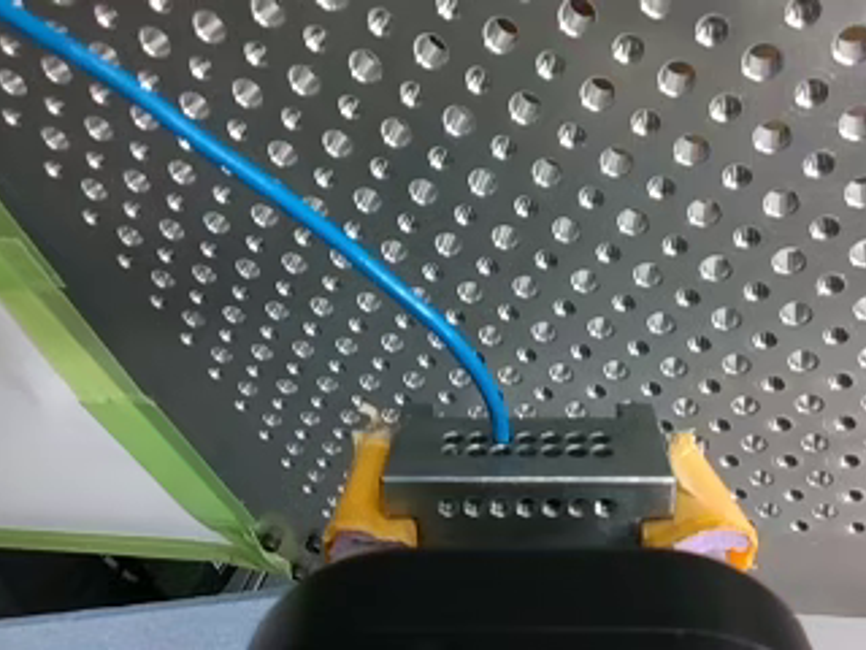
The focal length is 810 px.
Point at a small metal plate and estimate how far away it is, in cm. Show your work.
Pixel: (561, 488)
Opposite edges: (385, 476), (672, 476)
Size in the image = 672 - 385 = 287 px
Physical size ≈ 3.9 cm
Depth = focal length * physical size / size in the image = 810 * 3.9 / 287 = 11.0 cm
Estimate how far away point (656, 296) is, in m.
0.25
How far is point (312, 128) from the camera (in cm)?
24.0
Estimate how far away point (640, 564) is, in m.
0.09
